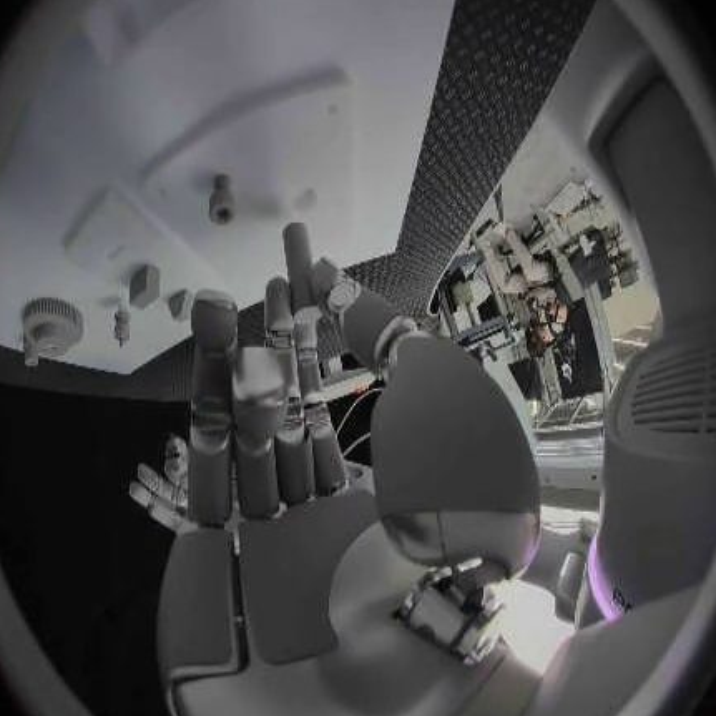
Operator: From this vantage point, how far off is the surface at [426, 243]? Report lengths in m. Use a full sentence.
Robot: From where the picture was taken, the surface at [426, 243] is about 0.244 m away.
Operator: Distance from camera: which is greater, the surface at [399, 298] or the surface at [258, 289]? Use a full sentence.
Robot: In this photo, of the surface at [399, 298] and the surface at [258, 289], the more distant one is the surface at [399, 298].
Operator: Is the surface at [346, 118] out past 0.051 m from the camera? (Y/N)
Robot: Y
Operator: Estimate, in the real 3D scene, the distance from the surface at [258, 289] to the surface at [346, 118]. Report lengths in m. Use a full sentence.
Robot: As the crow flies, the surface at [258, 289] to the surface at [346, 118] is 0.151 m.
